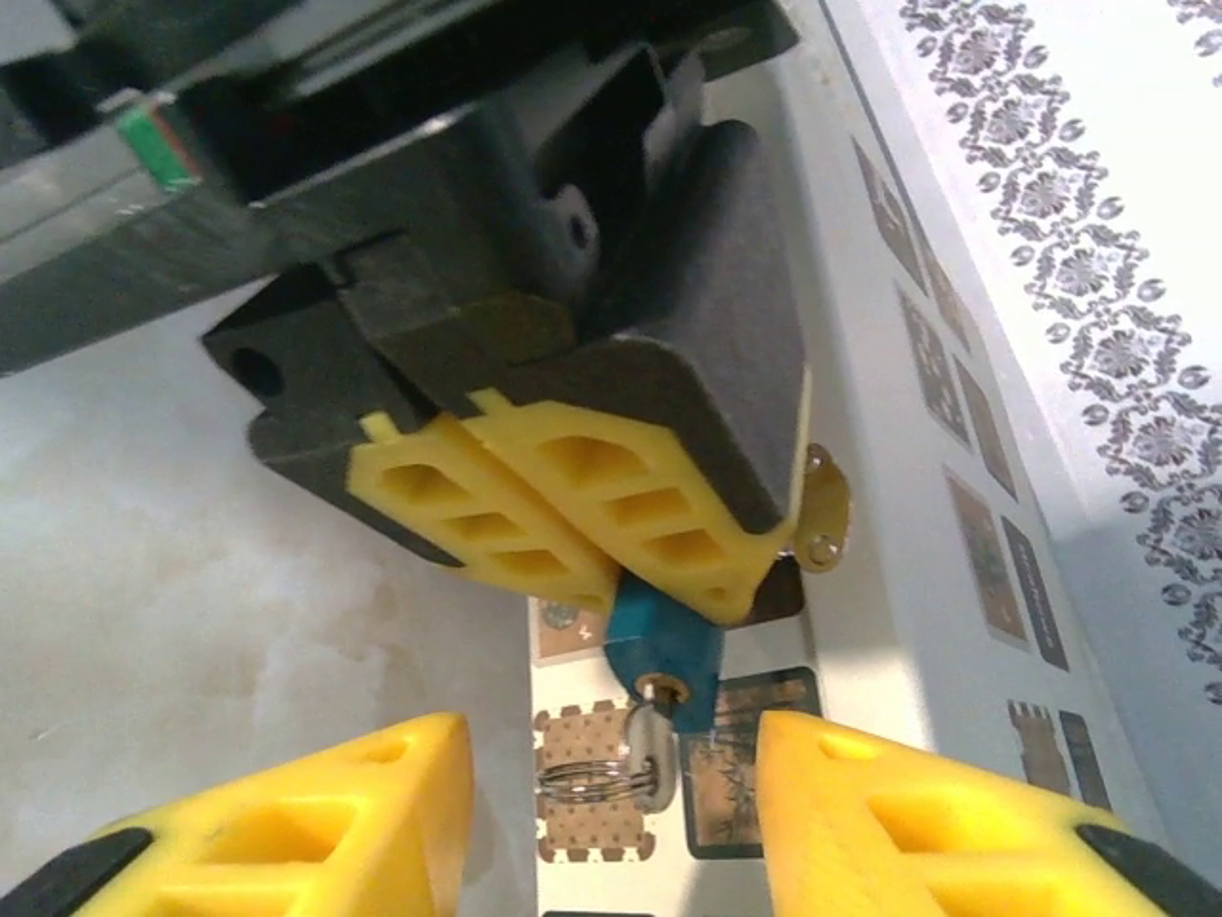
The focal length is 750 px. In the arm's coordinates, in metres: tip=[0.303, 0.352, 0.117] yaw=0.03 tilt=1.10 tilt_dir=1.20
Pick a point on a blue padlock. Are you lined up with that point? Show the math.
Blue padlock: pixel (659, 640)
Going straight down, the gripper lands at: (327, 811)
Offset right in the picture ≈ 0.008 m
Offset up in the picture ≈ 0.015 m
Picture right, in the arm's axes = (cos(yaw), sin(yaw)) = (cos(0.03), sin(0.03)) = (1.000, 0.030)
Picture up, in the arm's axes = (-sin(yaw), cos(yaw)) = (-0.030, 1.000)
Move = offset right × picture right + offset up × picture up = 0.008 × (1.000, 0.030) + 0.015 × (-0.030, 1.000) = (0.008, 0.015) m
New position = tip + move = (0.303, 0.352) + (0.008, 0.015) = (0.311, 0.367) m
Distance to move = √(0.008² + 0.015²) = 0.017 m
Lined up (within 0.02 m)? 0.017 < 0.02, so yes
